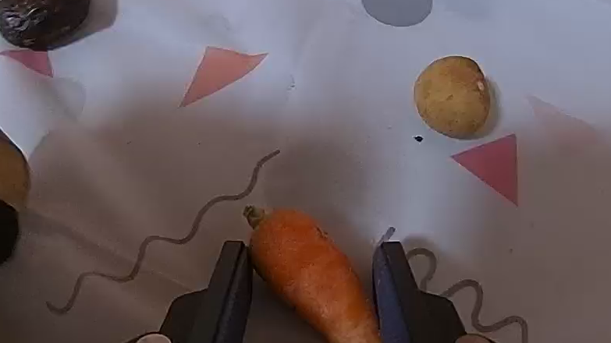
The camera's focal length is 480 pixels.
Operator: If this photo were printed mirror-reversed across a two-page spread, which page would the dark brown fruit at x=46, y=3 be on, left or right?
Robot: right
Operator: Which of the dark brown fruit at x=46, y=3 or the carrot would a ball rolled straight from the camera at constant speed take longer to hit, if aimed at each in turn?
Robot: the dark brown fruit
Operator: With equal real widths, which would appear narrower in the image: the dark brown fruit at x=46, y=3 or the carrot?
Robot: the dark brown fruit
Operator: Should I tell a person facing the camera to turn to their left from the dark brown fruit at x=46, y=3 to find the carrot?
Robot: yes
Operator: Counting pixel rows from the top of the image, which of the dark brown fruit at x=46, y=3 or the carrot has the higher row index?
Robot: the carrot
